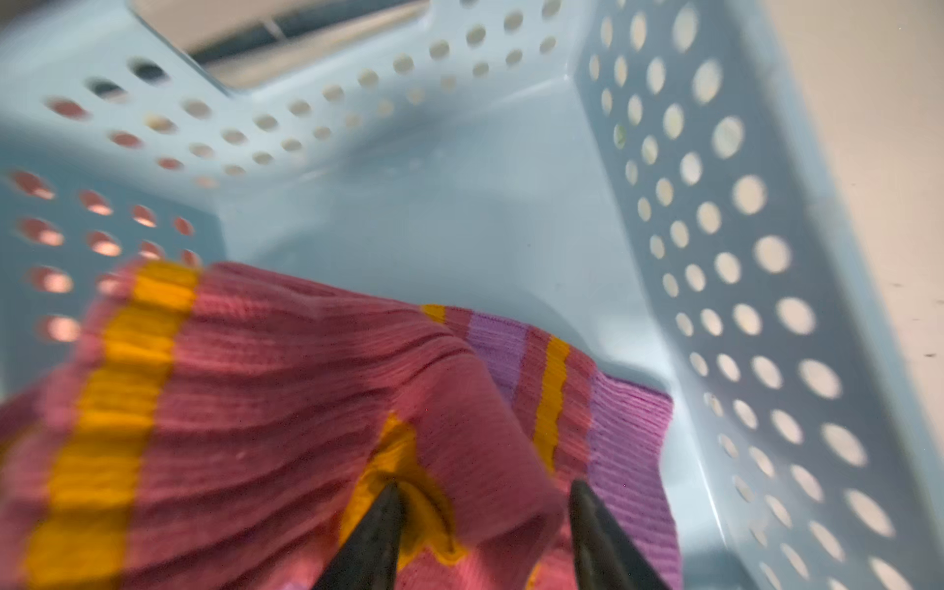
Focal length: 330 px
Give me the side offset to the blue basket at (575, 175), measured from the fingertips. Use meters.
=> Close to 0.046m right.
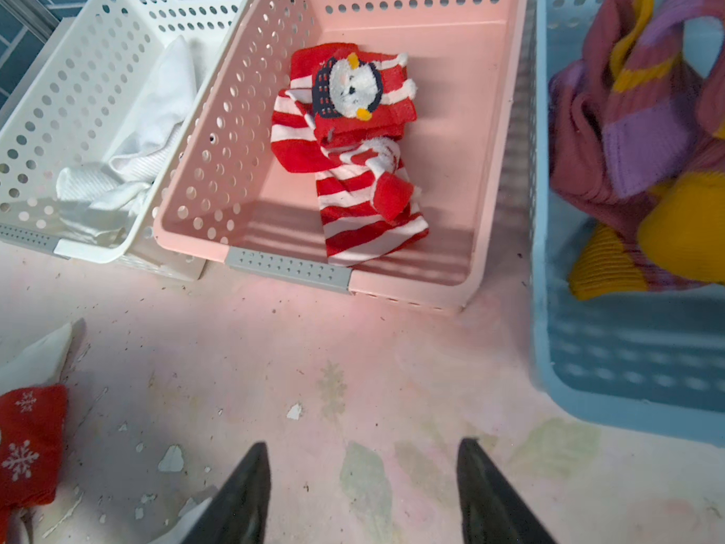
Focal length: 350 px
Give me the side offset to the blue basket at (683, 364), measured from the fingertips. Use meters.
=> Close to 0.196m right.
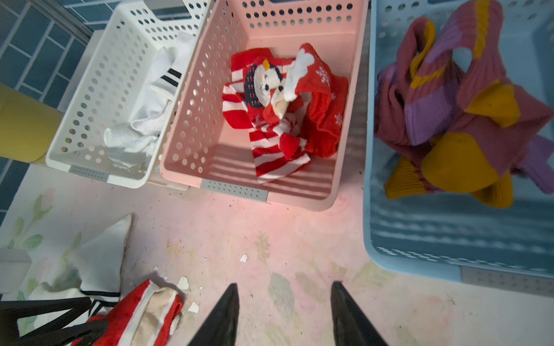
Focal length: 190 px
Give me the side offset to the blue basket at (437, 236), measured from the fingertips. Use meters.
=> Close to 0.181m right.
